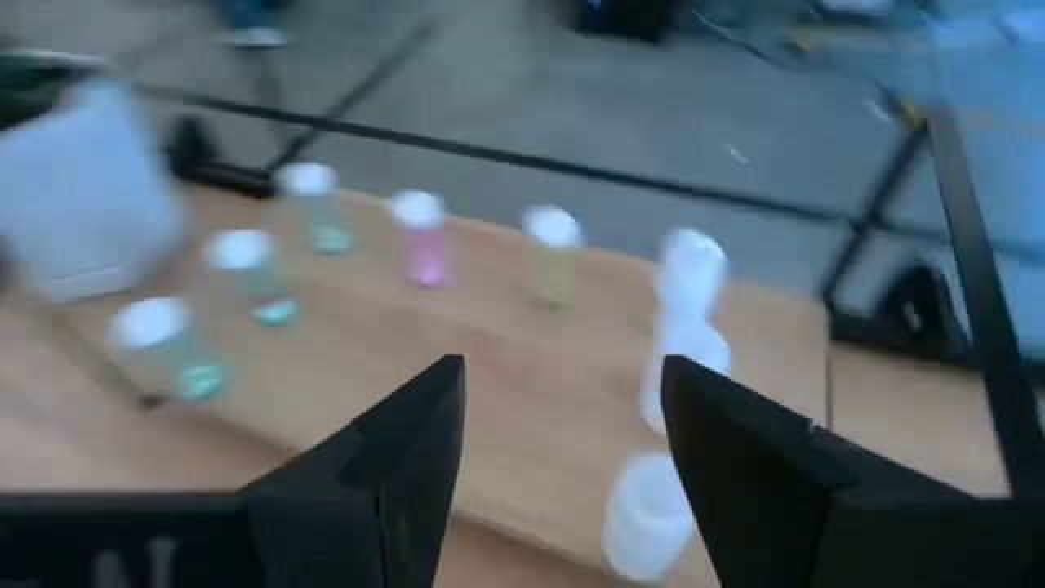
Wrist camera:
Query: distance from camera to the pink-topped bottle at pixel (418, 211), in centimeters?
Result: About 30.7cm
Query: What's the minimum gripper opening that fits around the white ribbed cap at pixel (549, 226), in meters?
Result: About 0.030m
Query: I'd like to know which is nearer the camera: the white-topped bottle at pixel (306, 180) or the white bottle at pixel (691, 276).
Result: The white bottle
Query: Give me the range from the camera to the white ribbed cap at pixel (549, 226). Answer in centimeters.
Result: About 29.2cm
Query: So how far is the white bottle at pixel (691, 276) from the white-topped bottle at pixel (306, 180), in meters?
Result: About 0.239m
